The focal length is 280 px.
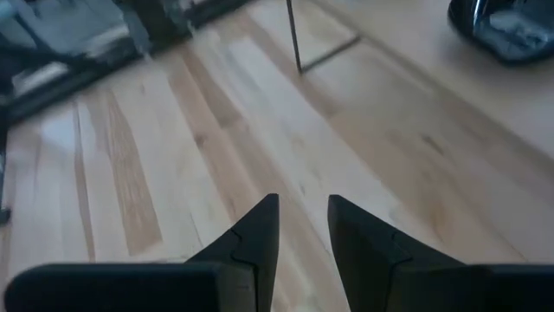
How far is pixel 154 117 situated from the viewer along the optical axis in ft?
1.562

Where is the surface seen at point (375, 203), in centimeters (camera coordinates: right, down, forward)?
(11.3, 5.3, 31.7)

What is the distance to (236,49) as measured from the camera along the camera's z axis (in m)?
0.530

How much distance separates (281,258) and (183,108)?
0.987 ft

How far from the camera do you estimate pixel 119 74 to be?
0.571 m

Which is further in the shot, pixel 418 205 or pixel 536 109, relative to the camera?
pixel 418 205

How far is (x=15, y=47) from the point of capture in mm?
484

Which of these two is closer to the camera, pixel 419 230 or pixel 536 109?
pixel 536 109

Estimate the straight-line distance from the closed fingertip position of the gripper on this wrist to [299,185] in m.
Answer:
0.242

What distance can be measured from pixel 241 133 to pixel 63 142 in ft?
1.098

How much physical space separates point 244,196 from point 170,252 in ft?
0.362

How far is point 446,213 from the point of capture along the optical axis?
0.966 feet

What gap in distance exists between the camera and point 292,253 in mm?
307

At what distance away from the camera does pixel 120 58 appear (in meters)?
0.567

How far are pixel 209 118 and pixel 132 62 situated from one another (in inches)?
10.67

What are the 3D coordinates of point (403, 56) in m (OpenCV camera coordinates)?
(0.106, -0.081, 0.229)

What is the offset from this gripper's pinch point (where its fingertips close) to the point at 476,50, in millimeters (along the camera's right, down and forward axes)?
(144, -99, 105)

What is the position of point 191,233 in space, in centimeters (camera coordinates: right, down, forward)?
(-10.2, 9.5, 34.5)

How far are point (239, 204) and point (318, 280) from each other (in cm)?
13.0

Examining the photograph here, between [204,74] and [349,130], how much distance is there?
28.6cm

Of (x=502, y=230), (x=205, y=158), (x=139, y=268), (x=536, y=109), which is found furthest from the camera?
(x=205, y=158)

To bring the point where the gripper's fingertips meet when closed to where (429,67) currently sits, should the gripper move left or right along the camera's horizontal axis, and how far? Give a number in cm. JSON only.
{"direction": "right", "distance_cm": 10.9}

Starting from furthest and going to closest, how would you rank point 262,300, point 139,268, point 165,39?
point 165,39
point 262,300
point 139,268

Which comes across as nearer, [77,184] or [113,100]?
[77,184]

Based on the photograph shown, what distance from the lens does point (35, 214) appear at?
417mm

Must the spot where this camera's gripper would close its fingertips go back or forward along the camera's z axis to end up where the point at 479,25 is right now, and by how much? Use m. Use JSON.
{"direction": "forward", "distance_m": 0.083}

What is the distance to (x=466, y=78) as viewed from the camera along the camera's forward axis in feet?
0.666
